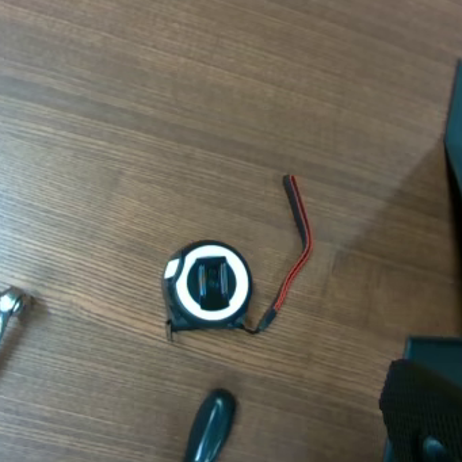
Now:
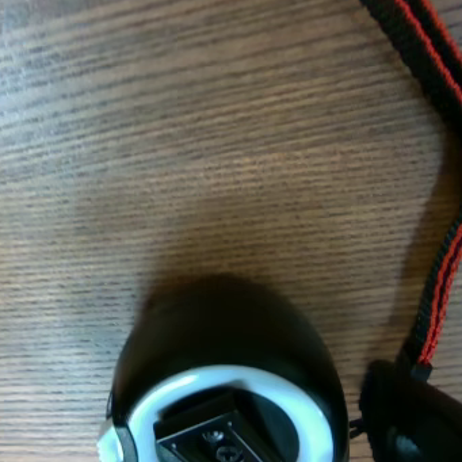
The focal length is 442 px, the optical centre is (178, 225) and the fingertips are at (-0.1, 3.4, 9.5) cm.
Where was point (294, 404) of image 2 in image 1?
[240, 267]
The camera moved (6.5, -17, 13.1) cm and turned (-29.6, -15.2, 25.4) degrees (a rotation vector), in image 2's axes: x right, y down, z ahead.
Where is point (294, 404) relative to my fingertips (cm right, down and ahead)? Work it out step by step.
In image 1: (240, 267)
Lens distortion: small
With the camera's turn undone = (240, 267) rotated by (29.6, 15.2, -25.4) degrees = (338, -43)
Parallax in y = -43 - 404 = -447 px
Pixels from centre = -43 - 225 = -268 px
Depth = (focal length * move down - pixels from centre * move ahead) / parallax = (442 * (-17) - (-268) * 13.1) / (-447) = (-7514 - (-3510.8)) / (-447) = -4003.2 / (-447) = 9.0 cm
Right of the camera = (x - centre x) * depth / focal length = (294 - 178) * 9.0 / 442 = 2.4 cm
Down from the camera = (y - centre y) * depth / focal length = (404 - 225) * 9.0 / 442 = 3.6 cm
Offset = (right, down, depth) - fingertips = (2.4, 3.6, 9.0) - (-0.1, 3.4, 9.5) = (2.5, 0.2, -0.5) cm
Between the fingers? maybe
